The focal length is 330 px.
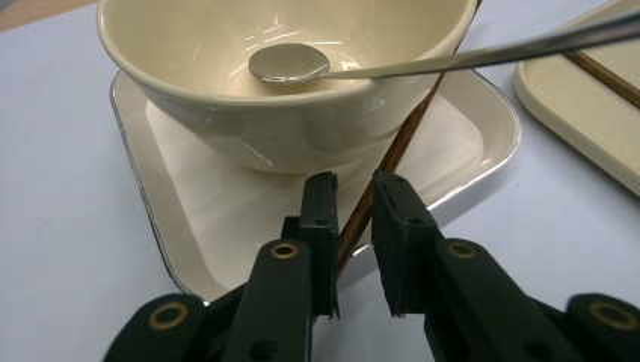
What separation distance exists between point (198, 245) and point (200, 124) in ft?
0.187

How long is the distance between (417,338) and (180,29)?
0.491ft

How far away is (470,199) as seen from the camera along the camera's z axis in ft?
0.445

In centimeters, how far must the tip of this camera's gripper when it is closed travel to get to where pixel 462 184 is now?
4.7

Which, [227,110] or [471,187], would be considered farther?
[471,187]

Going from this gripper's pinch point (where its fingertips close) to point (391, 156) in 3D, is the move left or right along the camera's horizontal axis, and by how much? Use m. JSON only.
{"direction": "right", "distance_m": 0.022}

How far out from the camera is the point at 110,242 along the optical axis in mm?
135

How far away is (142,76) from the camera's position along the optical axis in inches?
3.33

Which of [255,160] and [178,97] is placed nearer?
[178,97]

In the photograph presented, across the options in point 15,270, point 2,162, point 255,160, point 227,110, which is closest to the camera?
point 227,110

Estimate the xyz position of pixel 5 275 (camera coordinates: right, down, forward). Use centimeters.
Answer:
(-12.6, 3.8, 13.0)

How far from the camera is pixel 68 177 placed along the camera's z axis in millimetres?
154

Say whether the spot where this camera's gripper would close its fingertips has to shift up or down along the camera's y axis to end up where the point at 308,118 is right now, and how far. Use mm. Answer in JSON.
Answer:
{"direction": "up", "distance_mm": 23}

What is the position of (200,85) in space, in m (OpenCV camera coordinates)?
(-0.053, -0.042, 0.142)

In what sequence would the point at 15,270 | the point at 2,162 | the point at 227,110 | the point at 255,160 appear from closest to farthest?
the point at 227,110
the point at 255,160
the point at 15,270
the point at 2,162

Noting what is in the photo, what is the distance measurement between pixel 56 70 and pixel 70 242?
12.3 cm

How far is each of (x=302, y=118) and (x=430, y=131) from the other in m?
0.090

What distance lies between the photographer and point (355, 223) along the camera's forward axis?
107 millimetres

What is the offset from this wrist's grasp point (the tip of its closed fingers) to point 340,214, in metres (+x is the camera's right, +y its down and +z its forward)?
(-0.002, 0.005, 0.010)

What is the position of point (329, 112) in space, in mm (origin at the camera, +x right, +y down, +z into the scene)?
(2, -17, 81)

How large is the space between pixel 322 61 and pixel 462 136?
0.243 ft

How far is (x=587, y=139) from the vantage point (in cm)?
13.3

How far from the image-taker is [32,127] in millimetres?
172

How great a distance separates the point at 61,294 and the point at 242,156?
0.091 m

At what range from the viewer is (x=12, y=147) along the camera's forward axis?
0.166 m

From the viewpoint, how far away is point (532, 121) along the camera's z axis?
155mm

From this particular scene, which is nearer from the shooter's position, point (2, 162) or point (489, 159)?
point (489, 159)
